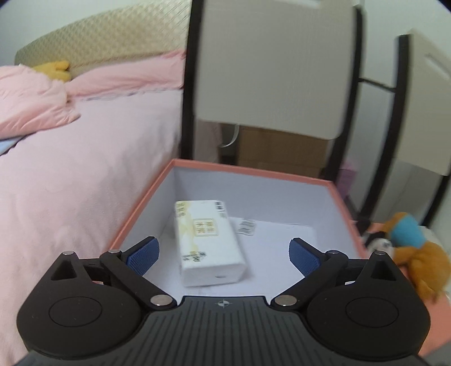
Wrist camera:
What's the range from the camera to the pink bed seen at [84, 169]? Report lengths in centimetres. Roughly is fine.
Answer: ~23 cm
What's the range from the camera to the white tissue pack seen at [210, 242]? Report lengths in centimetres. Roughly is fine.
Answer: ~29 cm
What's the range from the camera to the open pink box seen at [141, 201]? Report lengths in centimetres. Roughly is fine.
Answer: ~27 cm
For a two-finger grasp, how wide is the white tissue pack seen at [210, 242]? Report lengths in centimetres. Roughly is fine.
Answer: ~9 cm
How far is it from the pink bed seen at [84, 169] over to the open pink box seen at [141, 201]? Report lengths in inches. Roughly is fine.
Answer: ~4 in
